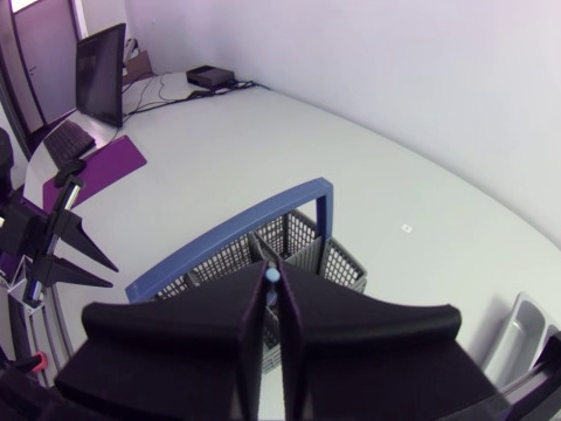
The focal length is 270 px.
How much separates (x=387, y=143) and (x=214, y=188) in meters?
0.469

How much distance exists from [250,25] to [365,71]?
19.66 inches

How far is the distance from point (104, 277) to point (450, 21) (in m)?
0.882

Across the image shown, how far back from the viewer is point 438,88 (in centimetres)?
50.6

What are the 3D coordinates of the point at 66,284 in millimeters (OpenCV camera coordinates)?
(-422, 154, 385)

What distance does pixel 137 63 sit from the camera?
5.586 ft

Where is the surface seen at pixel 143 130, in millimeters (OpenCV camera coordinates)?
(-462, -265, 781)

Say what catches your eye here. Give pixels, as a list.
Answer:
- basket (310, 243)

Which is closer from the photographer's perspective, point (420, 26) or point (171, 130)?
point (420, 26)

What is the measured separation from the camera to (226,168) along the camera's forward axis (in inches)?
24.00

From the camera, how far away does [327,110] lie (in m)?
0.812

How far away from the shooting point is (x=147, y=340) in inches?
1.41

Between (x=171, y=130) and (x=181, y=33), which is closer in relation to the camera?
(x=171, y=130)

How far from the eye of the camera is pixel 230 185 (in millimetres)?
568

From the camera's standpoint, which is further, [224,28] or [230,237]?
[224,28]

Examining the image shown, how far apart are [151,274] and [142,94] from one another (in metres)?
1.193

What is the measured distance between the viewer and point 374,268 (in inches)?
16.37

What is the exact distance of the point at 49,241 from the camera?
0.203 m
